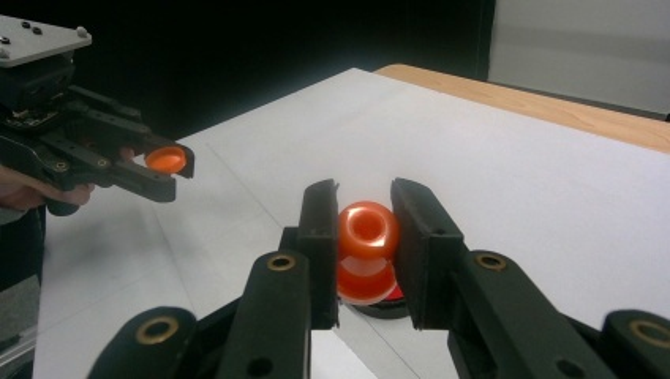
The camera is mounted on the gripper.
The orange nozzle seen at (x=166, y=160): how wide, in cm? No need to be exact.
3 centimeters
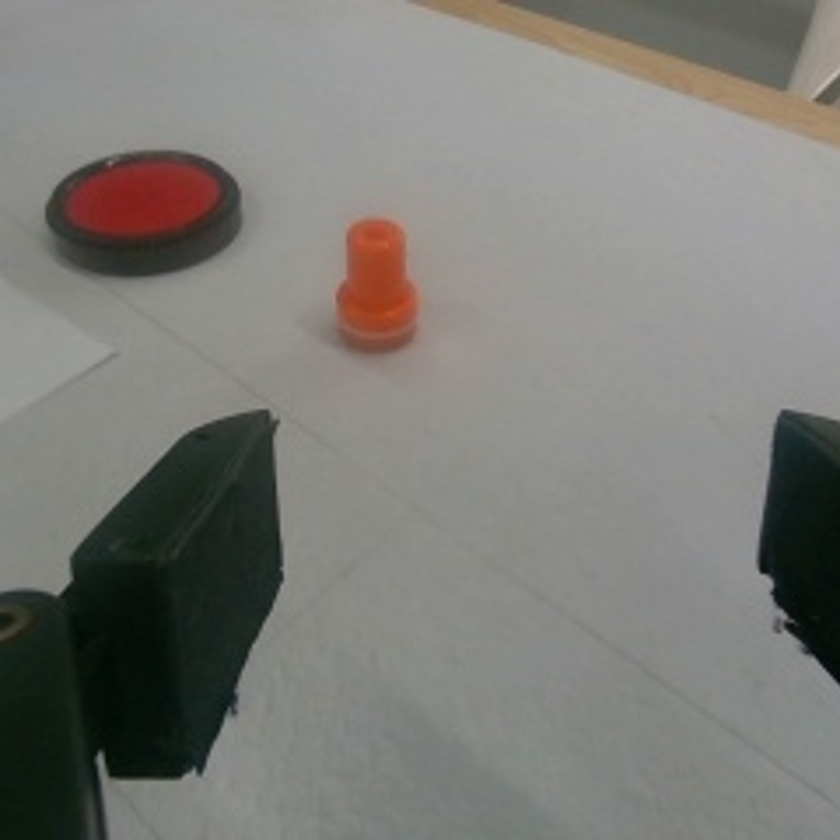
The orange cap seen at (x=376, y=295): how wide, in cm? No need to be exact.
2 centimeters
